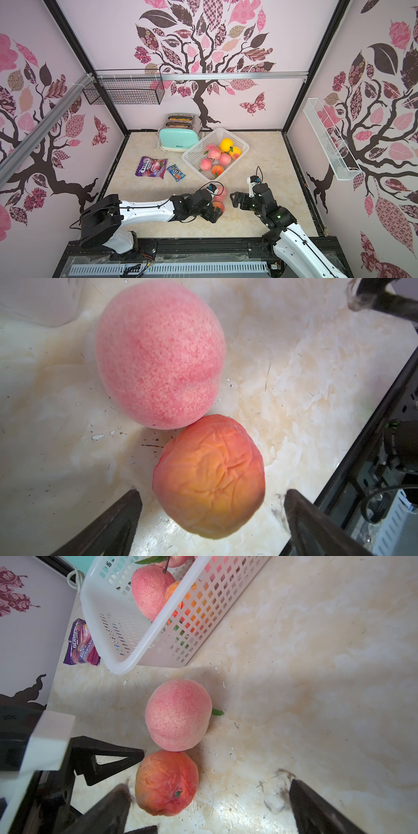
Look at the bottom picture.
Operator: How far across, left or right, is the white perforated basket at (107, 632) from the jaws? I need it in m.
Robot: left 0.150 m
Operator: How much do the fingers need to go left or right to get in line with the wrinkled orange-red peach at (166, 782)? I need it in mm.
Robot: left 47 mm
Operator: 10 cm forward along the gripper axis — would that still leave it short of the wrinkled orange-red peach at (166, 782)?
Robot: nope
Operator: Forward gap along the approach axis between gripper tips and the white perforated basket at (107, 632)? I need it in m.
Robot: 0.188 m
